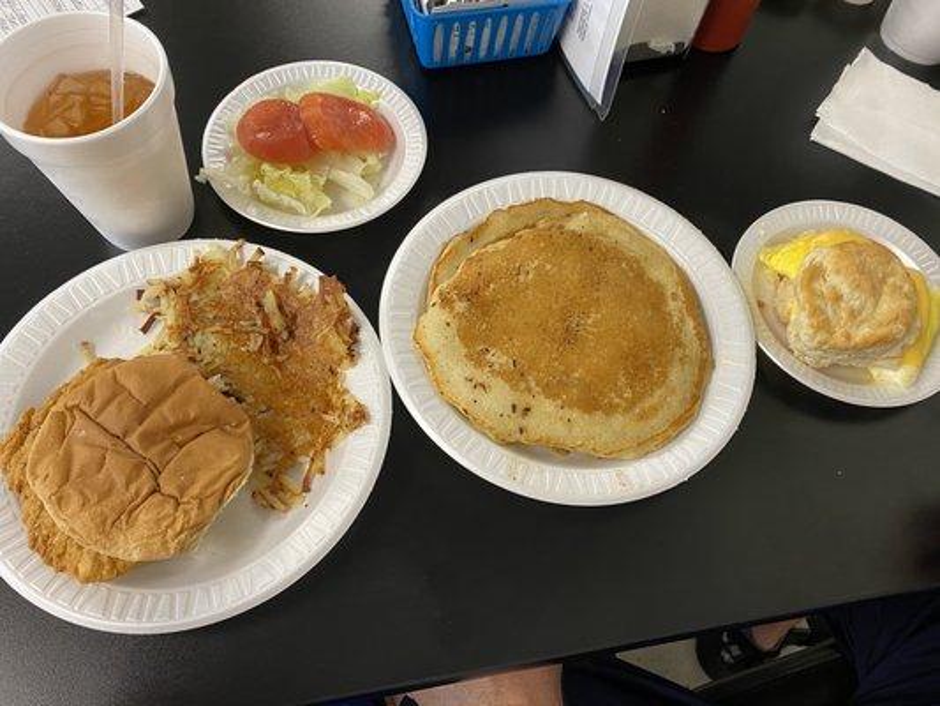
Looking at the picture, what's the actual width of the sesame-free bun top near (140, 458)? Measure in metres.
Close to 0.11 metres.

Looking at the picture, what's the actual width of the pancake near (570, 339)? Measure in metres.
Close to 0.17 metres.

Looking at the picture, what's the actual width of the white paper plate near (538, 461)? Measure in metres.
Close to 0.22 metres.

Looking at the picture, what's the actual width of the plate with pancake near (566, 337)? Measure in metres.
Close to 0.22 metres.

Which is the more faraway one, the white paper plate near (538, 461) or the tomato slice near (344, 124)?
The tomato slice is deeper.

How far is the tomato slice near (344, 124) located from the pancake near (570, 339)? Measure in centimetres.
Around 21 centimetres, point to point.

